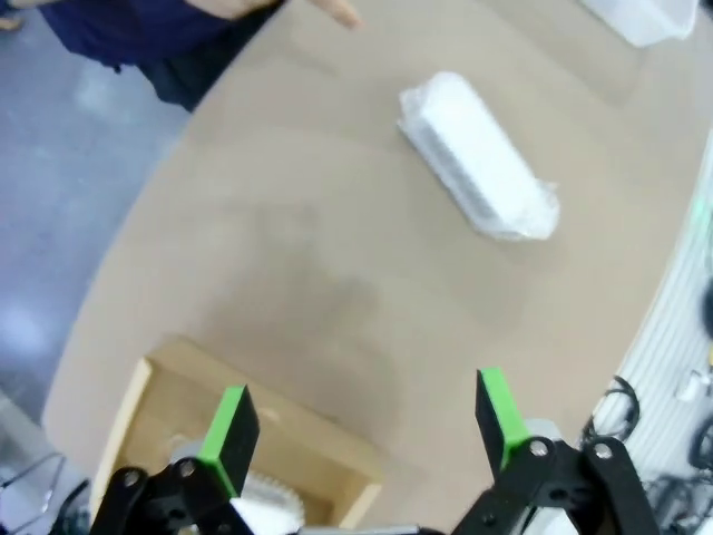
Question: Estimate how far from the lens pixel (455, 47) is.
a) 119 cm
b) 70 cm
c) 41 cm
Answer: c

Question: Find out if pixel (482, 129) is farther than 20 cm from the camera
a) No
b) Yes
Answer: b

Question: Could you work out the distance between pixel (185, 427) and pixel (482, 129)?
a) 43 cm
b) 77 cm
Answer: a

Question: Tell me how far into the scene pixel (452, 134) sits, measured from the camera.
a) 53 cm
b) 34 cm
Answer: b

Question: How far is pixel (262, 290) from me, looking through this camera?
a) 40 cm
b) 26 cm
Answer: a

